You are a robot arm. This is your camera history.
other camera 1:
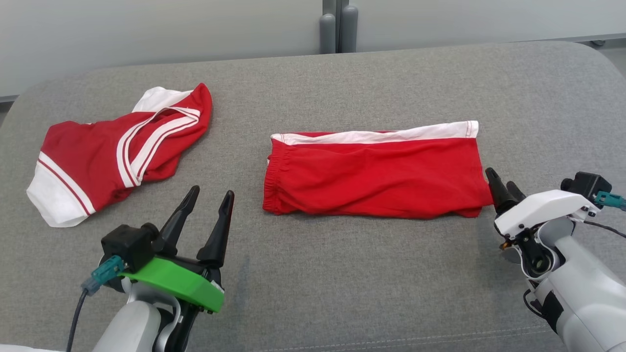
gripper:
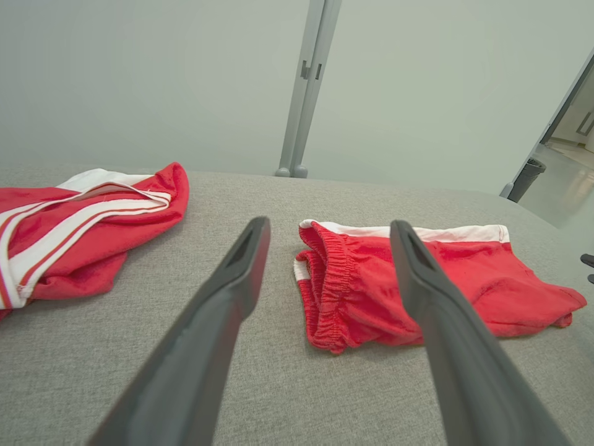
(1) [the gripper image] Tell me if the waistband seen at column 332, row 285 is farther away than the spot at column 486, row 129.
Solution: nope
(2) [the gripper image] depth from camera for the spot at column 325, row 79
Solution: approx. 673 mm
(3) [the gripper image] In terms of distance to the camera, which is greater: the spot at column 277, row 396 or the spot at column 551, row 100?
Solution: the spot at column 551, row 100
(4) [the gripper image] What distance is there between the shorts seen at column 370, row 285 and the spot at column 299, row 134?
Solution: approx. 585 mm
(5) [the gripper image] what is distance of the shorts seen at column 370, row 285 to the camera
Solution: approx. 204 mm
